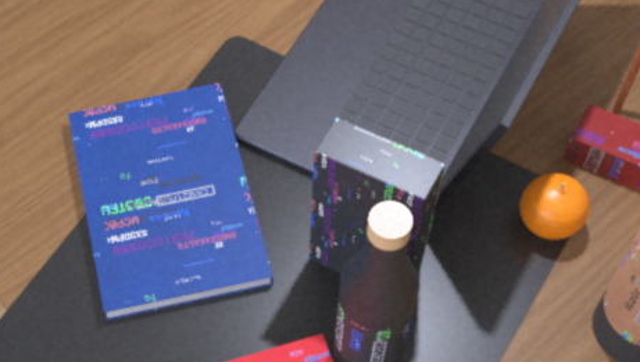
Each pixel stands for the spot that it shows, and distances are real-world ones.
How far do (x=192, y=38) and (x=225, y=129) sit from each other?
13.8 centimetres

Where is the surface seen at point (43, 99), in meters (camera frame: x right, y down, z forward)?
(-0.281, -0.084, 1.099)

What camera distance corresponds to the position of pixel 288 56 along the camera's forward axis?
112.0 centimetres

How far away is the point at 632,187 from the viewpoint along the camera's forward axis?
1.060 m

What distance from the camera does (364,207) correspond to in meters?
0.889

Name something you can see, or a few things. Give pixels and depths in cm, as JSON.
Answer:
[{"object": "laptop", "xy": [417, 57], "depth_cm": 112.4}]

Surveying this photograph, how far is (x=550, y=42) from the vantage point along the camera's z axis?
0.904 meters

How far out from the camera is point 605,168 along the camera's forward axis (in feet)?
3.465

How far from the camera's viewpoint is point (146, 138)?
1.054m

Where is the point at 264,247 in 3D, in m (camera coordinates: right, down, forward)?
(-0.051, 0.061, 0.993)

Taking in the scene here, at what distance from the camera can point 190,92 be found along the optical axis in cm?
108.6

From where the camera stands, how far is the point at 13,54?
1.129m
